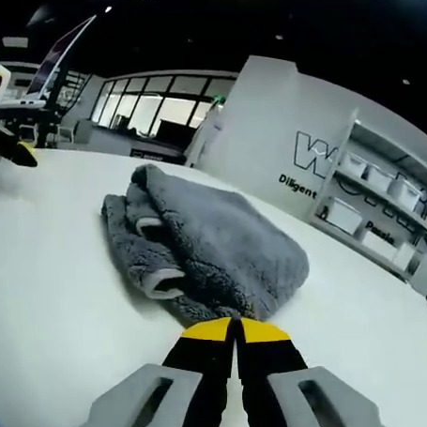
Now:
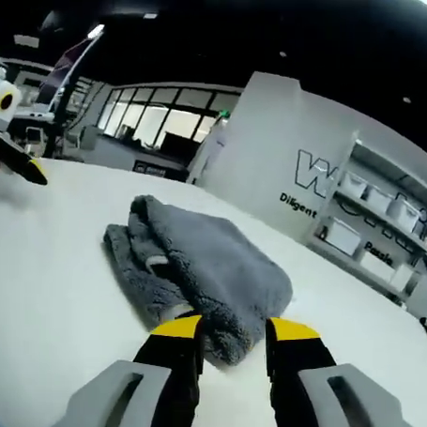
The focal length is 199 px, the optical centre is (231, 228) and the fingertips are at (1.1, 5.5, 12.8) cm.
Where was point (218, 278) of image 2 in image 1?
[218, 243]
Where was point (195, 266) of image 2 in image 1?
[190, 228]
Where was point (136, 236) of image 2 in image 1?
[132, 203]
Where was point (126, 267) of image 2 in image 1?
[116, 233]
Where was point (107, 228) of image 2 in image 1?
[104, 199]
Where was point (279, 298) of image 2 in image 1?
[292, 273]
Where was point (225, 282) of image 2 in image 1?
[226, 248]
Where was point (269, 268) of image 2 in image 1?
[284, 239]
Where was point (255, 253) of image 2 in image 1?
[266, 224]
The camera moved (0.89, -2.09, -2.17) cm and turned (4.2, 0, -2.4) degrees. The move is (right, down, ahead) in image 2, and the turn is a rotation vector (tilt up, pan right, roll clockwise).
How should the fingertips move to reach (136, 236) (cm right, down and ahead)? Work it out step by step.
Same point in image 1: (132, 203)
Lens distortion: too large to triangulate
Estimated depth ≈ 19.0 cm
Right of the camera ≈ -9.9 cm
Down from the camera ≈ 0.9 cm
From the fingertips = (right, down, depth) - fingertips = (-9.9, 0.9, 19.0) - (1.1, 5.5, 12.8) = (-11.0, -4.6, 6.2) cm
Would closing now pinch that exact spot? no
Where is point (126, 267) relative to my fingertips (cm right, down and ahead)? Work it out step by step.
Same point in image 1: (116, 233)
Lens distortion: too large to triangulate
Estimated depth ≈ 16.5 cm
Right of the camera ≈ -9.9 cm
Down from the camera ≈ 3.7 cm
From the fingertips = (right, down, depth) - fingertips = (-9.9, 3.7, 16.5) - (1.1, 5.5, 12.8) = (-11.0, -1.8, 3.7) cm
Would closing now pinch that exact spot? no
